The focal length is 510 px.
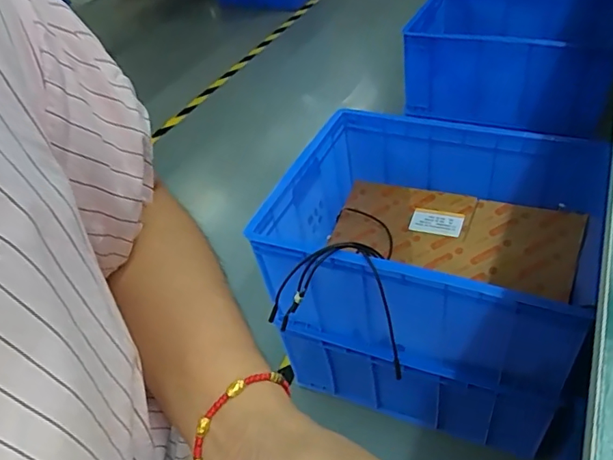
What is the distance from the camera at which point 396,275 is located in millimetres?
727

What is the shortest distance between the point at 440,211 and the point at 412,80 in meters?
0.551

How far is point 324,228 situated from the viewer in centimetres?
102.3

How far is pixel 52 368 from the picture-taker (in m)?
0.189

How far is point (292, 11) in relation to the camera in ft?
8.342

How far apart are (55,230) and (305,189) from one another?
30.16 inches

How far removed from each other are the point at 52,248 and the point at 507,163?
0.895m

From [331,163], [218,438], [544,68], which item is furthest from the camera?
[544,68]

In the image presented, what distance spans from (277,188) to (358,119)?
25.9cm

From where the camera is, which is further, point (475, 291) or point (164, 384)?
point (475, 291)

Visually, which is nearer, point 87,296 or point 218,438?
point 87,296

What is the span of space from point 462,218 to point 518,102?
0.522 metres

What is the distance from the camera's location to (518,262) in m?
0.864

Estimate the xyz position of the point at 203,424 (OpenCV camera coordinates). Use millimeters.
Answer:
(-51, 97, 254)

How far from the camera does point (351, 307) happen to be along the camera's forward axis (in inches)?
33.57

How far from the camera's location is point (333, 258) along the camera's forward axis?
751mm

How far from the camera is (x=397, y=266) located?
2.319ft

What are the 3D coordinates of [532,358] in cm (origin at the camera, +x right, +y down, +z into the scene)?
(33.8, 19.1, 72.5)

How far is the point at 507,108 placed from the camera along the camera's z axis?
1300 mm

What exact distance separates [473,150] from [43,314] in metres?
0.899

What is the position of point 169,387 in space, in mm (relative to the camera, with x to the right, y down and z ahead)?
(-75, 86, 282)

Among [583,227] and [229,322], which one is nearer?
[229,322]

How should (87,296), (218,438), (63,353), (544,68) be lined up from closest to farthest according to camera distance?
(63,353)
(87,296)
(218,438)
(544,68)
